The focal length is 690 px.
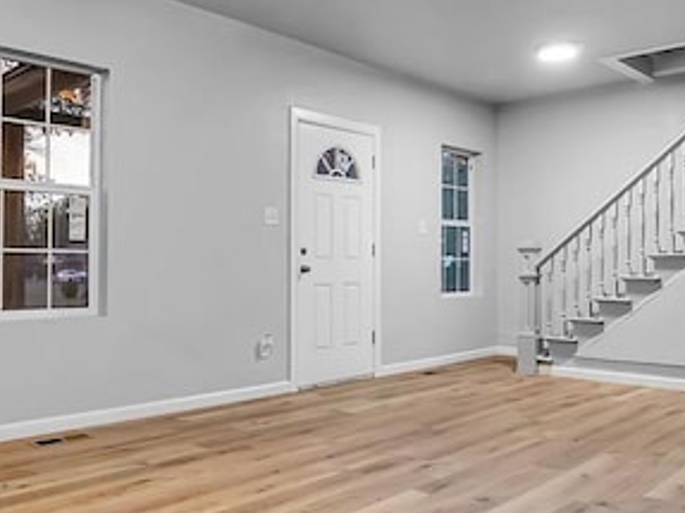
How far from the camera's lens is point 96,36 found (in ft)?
13.4

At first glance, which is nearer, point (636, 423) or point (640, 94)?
point (636, 423)

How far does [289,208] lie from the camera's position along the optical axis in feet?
17.4

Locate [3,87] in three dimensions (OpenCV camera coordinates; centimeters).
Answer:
(-197, -98, 384)

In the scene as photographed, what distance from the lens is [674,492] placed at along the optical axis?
310cm

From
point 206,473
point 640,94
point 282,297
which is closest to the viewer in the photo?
point 206,473

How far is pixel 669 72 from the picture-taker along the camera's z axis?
6479 mm

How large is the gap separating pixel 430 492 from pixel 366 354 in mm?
3041

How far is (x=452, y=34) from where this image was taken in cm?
533

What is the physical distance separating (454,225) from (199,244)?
351cm

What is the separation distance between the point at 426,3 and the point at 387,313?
2.80 m

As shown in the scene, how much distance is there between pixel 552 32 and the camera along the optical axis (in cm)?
531

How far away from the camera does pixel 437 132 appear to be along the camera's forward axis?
6.97m

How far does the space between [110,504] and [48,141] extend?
226 cm

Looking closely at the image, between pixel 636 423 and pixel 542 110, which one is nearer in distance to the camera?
pixel 636 423

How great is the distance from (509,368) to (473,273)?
1239 millimetres

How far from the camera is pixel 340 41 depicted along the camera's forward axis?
17.8ft

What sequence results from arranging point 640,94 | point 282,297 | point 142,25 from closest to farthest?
point 142,25 < point 282,297 < point 640,94

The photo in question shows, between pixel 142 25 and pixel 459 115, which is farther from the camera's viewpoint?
pixel 459 115

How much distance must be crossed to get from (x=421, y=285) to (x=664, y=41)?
291 cm

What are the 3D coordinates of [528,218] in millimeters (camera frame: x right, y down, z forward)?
(1998, -424, 7632)

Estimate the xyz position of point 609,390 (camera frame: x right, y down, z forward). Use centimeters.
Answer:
(209, 105, 562)

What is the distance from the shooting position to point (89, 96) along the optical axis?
4198 mm
